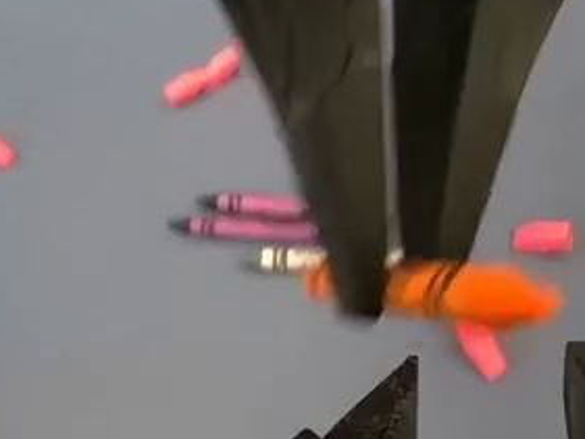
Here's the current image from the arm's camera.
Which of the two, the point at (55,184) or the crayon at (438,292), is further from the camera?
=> Between the point at (55,184) and the crayon at (438,292), the object deeper in the scene is the point at (55,184).
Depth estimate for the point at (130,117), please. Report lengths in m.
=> The point at (130,117) has a depth from the camera of 0.385 metres.
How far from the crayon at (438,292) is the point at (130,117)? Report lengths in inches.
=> The real-world distance between the point at (130,117) and the crayon at (438,292) is approximately 12.2 inches.
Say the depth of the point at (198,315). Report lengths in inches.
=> The z-distance from the camera to the point at (198,315) is 11.7 inches.
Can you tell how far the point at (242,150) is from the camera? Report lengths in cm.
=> The camera is separated from the point at (242,150) by 35.5 centimetres.
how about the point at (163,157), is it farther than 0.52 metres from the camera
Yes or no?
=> no
